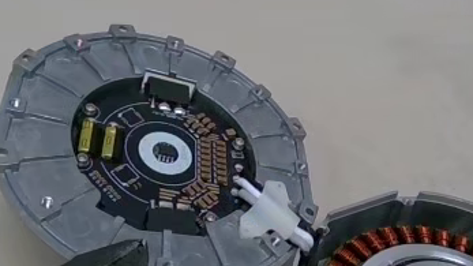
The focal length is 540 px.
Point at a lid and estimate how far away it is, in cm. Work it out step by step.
Position in the image: (132, 137)
Edge pixels: (0, 111), (316, 213)
Size in the image = sqrt((316 - 0)^2 + (213 - 111)^2) = 332 px
Actual size ≈ 8.3 cm
Depth = focal length * actual size / size in the image = 540 * 8.3 / 332 = 13.5 cm
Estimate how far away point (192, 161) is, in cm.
14.3
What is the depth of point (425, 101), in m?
0.236
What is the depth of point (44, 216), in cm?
11.6
